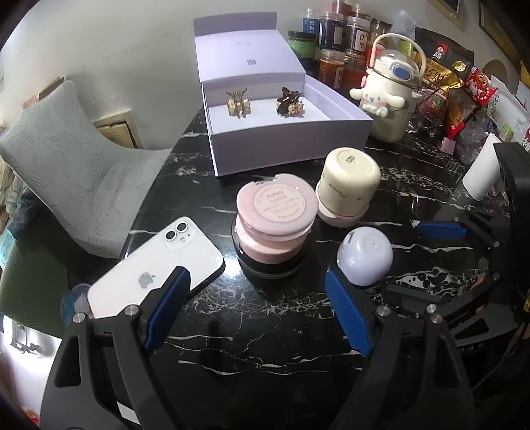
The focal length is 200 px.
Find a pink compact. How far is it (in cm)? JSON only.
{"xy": [277, 211], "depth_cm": 12.9}
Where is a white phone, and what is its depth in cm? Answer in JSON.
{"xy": [181, 244], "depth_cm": 17.9}
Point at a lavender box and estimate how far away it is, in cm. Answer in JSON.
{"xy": [241, 50], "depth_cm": 35.3}
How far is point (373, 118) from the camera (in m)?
0.27
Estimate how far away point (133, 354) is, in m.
0.04
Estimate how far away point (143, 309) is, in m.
0.07
